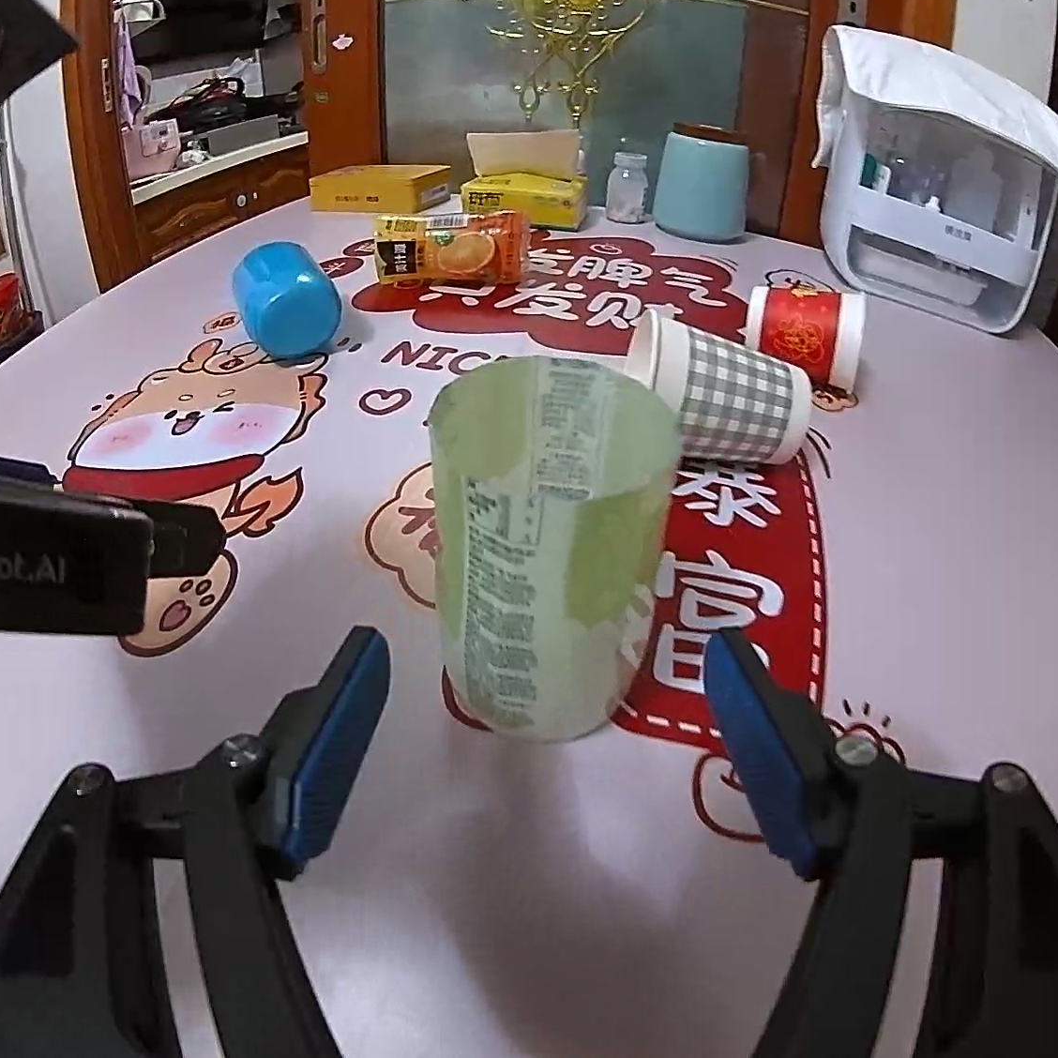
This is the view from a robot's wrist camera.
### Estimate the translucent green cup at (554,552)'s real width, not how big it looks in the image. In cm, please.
5.4 centimetres

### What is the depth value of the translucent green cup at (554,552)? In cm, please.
11.7 centimetres

